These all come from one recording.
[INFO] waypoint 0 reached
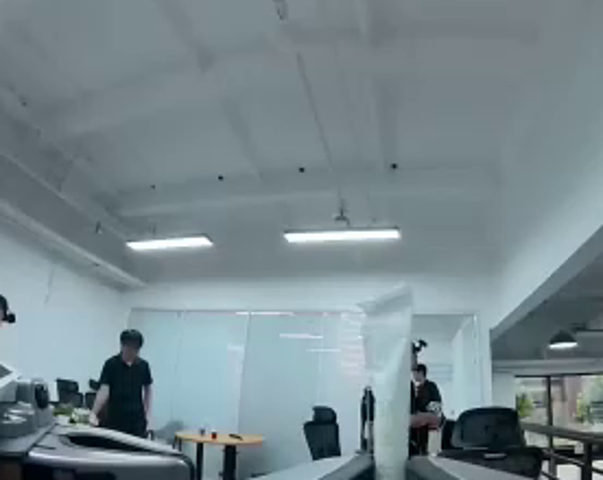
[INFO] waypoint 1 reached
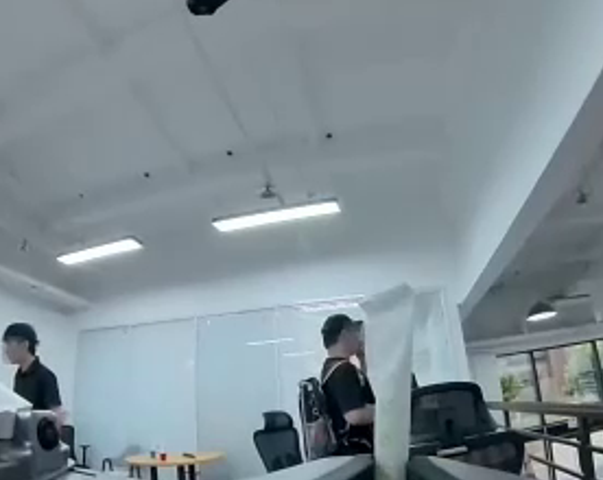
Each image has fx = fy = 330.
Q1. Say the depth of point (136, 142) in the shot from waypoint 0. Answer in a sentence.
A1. It's about 4.13 m away.

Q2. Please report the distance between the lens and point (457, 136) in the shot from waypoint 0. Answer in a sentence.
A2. I'd estimate 3.09 m.

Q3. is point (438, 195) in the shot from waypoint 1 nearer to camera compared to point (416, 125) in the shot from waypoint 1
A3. no

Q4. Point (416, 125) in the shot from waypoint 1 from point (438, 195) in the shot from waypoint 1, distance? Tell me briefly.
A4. 1.13 m or so.

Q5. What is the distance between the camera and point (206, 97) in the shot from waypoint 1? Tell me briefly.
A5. Approximately 3.14 m.

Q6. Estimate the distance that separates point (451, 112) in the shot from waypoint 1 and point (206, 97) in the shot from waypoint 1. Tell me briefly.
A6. Best guess: 2.29 m.

